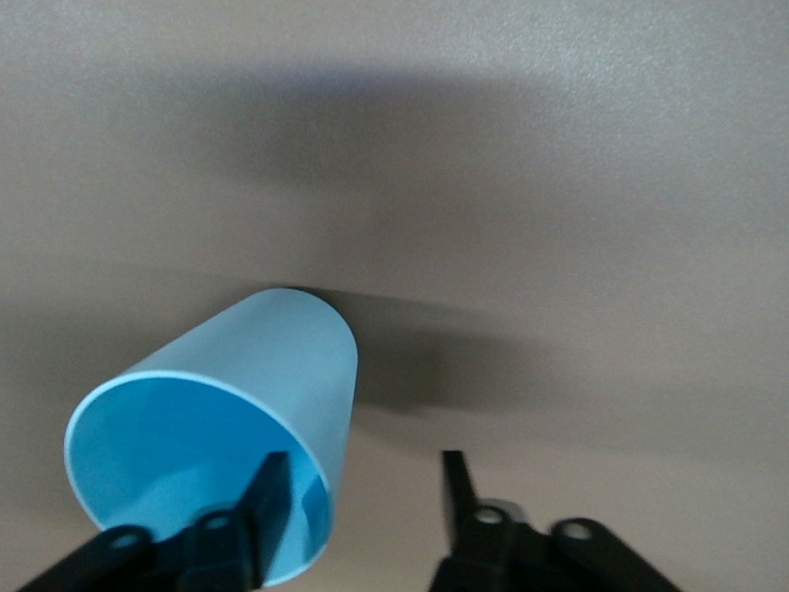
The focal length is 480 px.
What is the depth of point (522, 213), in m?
0.173
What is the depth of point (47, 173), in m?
0.190
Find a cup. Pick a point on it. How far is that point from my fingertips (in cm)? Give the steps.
Where the fingertips would meet: pixel (366, 471), depth ≈ 16.4 cm
Cup: pixel (170, 438), depth ≈ 17.1 cm
Forward = object depth - fingertip depth = 17.1 - 16.4 = 0.7 cm
Right of the fingertips ≈ -7.1 cm
Down from the fingertips ≈ -0.9 cm
Straight-line distance = √(forward² + right² + down²) = √(0.7² + (-7.1)² + (-0.9)²) = 7.2 cm
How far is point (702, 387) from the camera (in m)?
0.190
